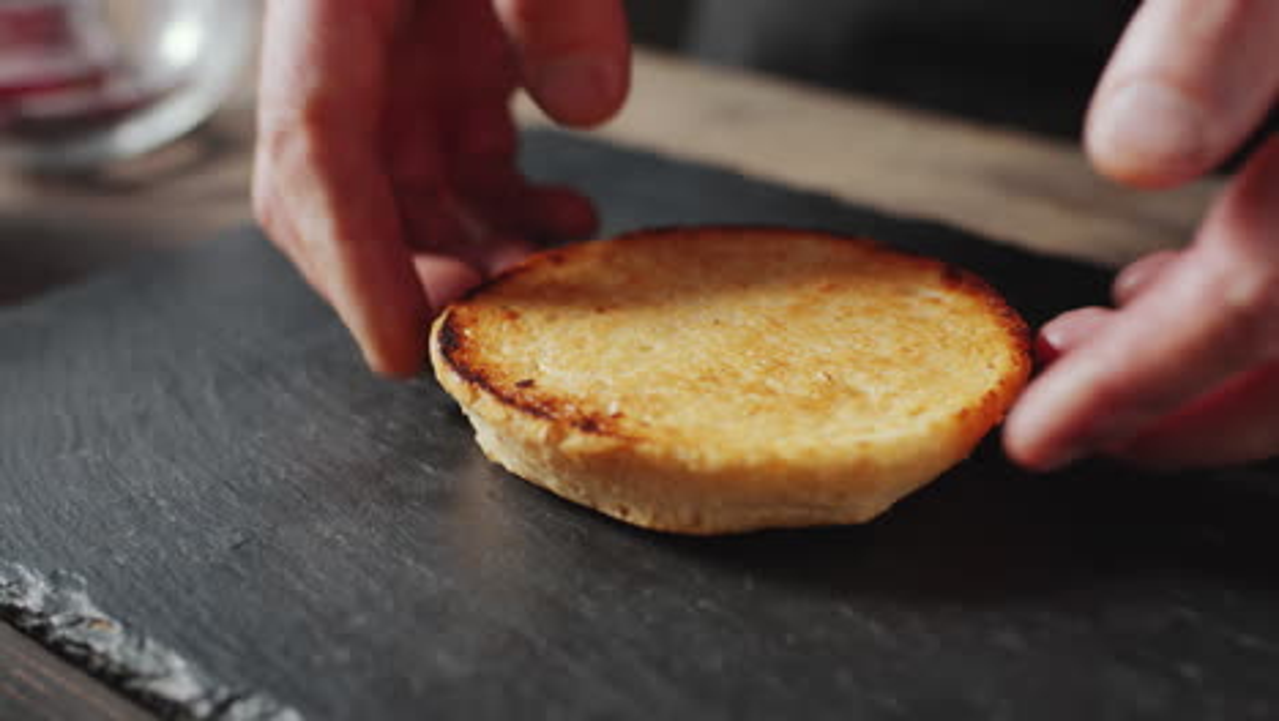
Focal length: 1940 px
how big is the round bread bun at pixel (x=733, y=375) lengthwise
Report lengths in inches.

3.9 inches.

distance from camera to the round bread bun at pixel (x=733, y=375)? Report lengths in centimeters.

32.0 centimeters.

